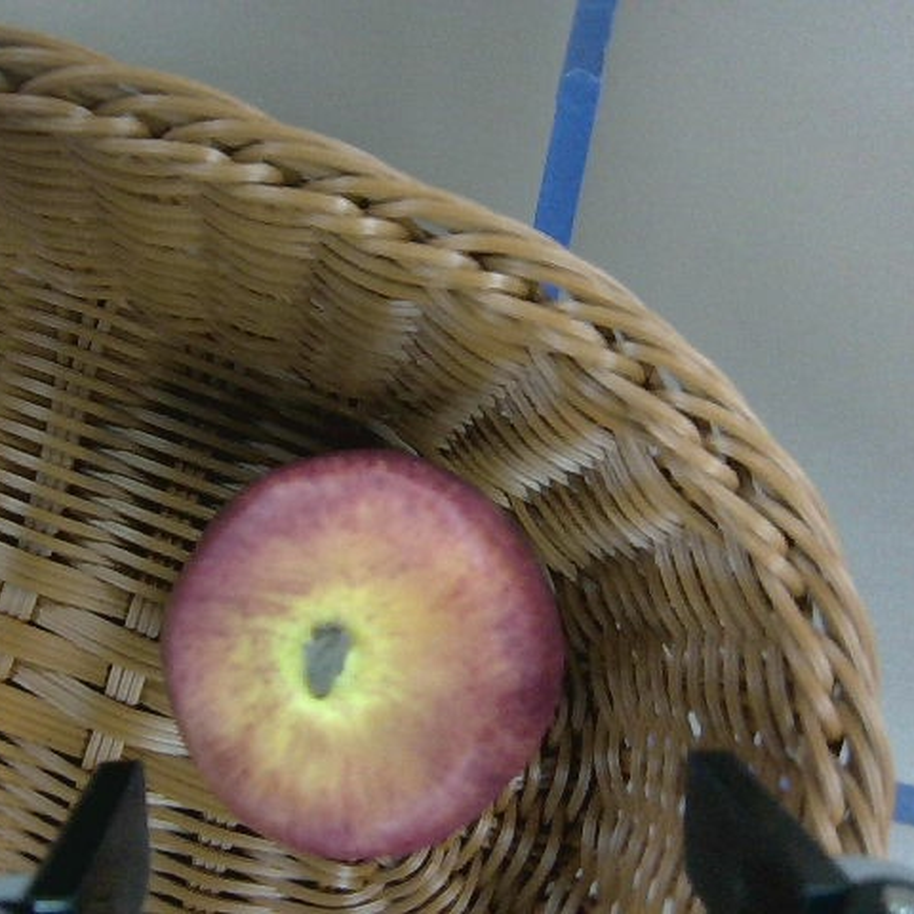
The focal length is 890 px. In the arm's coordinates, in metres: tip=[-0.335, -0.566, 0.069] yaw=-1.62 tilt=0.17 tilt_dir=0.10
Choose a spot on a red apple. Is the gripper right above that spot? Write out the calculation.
Red apple: pixel (364, 652)
Spot straight below the gripper: (409, 772)
Offset right in the picture ≈ -0.008 m
Offset up in the picture ≈ 0.023 m
Picture right, in the arm's axes = (cos(yaw), sin(yaw)) = (cos(-1.62), sin(-1.62)) = (-0.049, -0.999)
Picture up, in the arm's axes = (-sin(yaw), cos(yaw)) = (0.999, -0.049)
Move = offset right · picture right + offset up · picture up = -0.008 · (-0.049, -0.999) + 0.023 · (0.999, -0.049) = (0.023, 0.007) m
Target = tip + move = (-0.335, -0.566) + (0.023, 0.007) = (-0.312, -0.559) m
Distance to move = √(0.023² + 0.007²) = 0.024 m
Lined up (within 0.02 m)? 0.024 ≥ 0.02, so no
